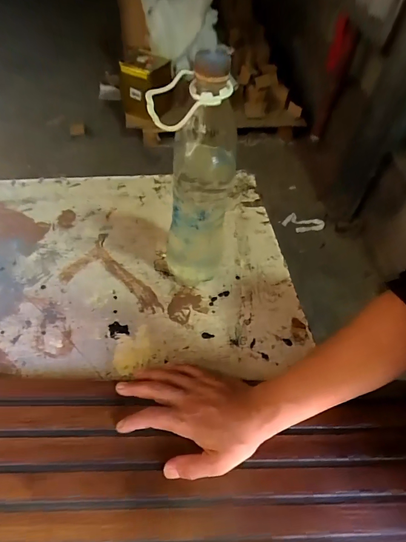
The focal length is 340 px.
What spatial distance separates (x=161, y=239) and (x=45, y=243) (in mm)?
180

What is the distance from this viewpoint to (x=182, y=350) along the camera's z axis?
439 mm

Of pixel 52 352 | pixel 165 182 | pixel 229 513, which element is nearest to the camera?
pixel 229 513

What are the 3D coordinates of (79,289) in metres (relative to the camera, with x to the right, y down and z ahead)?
(-0.177, 0.026, 0.482)

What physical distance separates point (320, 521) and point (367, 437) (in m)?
0.103

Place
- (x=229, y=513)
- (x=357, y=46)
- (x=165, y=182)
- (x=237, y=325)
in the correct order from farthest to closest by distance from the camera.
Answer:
(x=357, y=46) > (x=165, y=182) > (x=237, y=325) > (x=229, y=513)

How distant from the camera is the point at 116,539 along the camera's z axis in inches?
12.11

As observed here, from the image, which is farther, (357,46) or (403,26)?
(357,46)

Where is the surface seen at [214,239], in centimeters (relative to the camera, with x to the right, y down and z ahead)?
(1.5, -4.3, 46.4)

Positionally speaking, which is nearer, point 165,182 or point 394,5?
point 165,182

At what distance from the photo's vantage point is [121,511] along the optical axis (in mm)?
320

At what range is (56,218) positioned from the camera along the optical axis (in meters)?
0.568

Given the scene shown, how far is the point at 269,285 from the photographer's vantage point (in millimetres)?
511

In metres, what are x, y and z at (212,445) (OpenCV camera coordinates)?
(0.009, 0.170, 0.328)

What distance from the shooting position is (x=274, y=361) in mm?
441

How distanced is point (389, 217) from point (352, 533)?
66.66 inches

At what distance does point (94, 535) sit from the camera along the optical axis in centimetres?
30.8

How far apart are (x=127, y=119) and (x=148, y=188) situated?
170.9 centimetres

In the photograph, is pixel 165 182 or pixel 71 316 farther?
pixel 165 182

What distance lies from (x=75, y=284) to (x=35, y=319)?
0.070 meters

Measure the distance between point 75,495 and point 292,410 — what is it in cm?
22.7

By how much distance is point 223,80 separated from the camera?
0.970ft

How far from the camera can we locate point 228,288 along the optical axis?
1.661 ft
